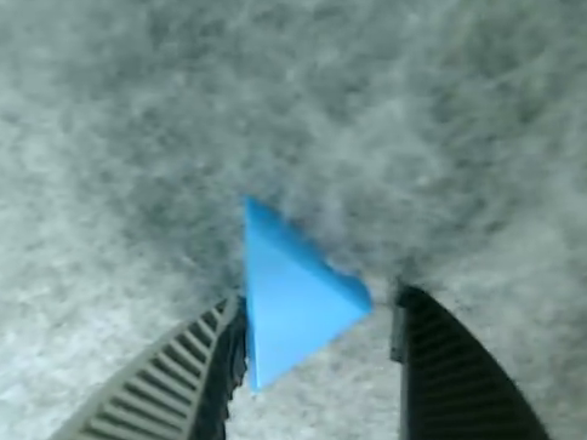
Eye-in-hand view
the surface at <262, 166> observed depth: 9.7 centimetres
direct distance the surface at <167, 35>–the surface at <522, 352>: 11.2 centimetres
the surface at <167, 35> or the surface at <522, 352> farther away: The surface at <522, 352>
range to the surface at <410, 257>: 11.4 centimetres
